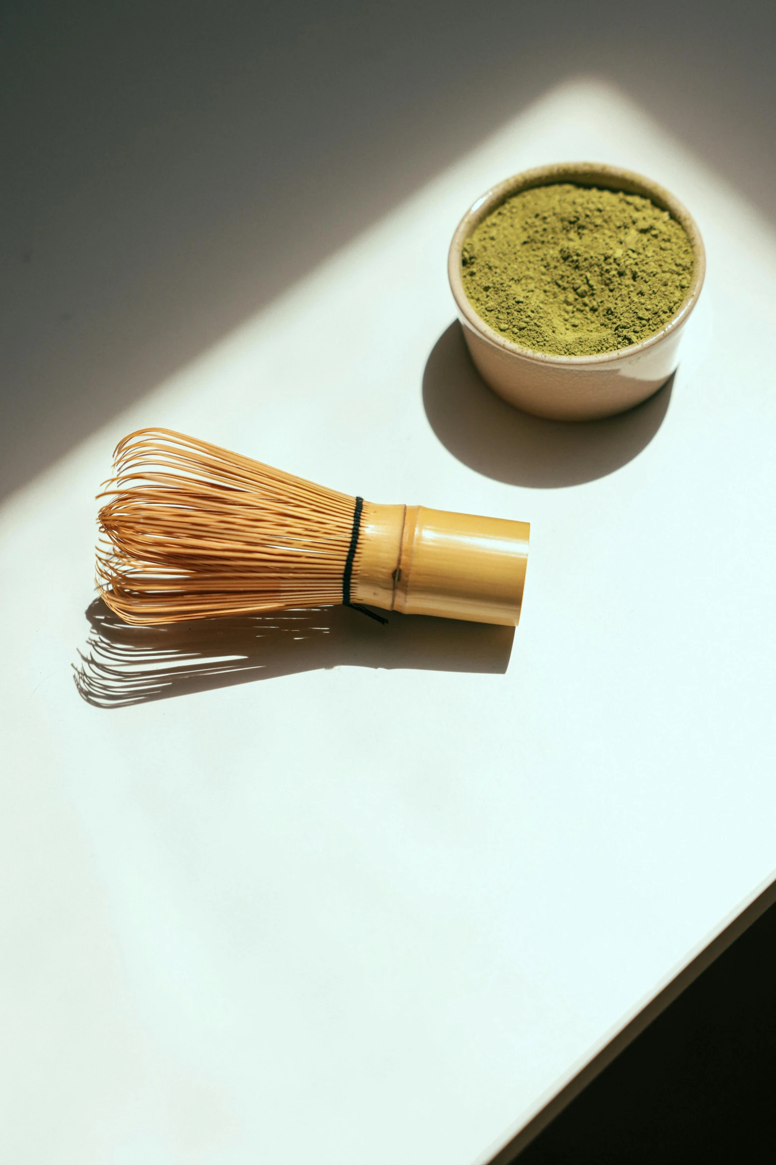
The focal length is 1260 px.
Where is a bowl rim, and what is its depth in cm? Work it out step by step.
Position in the image: (581, 178)
Edge pixels: (448, 260), (701, 239)
Size in the image = sqrt((701 - 448)^2 + (260 - 239)^2) = 254 px
Actual size: about 6.6 cm
Distance from the camera = focal length * actual size / size in the image = 1260 * 6.6 / 254 = 32.7 cm
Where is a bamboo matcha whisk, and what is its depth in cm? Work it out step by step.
Position in the image: (285, 544)
Edge pixels: (100, 520), (523, 576)
Size in the image = sqrt((523 - 100)^2 + (576 - 520)^2) = 427 px
Actual size: about 10.6 cm
Distance from the camera = focal length * actual size / size in the image = 1260 * 10.6 / 427 = 31.3 cm
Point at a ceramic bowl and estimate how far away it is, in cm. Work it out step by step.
Position in the image: (574, 372)
Edge pixels: (569, 418), (581, 162)
Size in the image = sqrt((581 - 569)^2 + (418 - 162)^2) = 256 px
Actual size: about 6.6 cm
Distance from the camera = focal length * actual size / size in the image = 1260 * 6.6 / 256 = 32.5 cm
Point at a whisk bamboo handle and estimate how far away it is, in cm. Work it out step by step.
Position in the image: (441, 563)
Edge pixels: (357, 553), (525, 577)
Size in the image = sqrt((525 - 357)^2 + (577 - 553)^2) = 170 px
Actual size: about 4.2 cm
Distance from the camera = focal length * actual size / size in the image = 1260 * 4.2 / 170 = 31.1 cm
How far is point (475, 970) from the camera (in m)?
0.30
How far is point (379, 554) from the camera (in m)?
0.31
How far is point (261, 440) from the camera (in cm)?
35.2
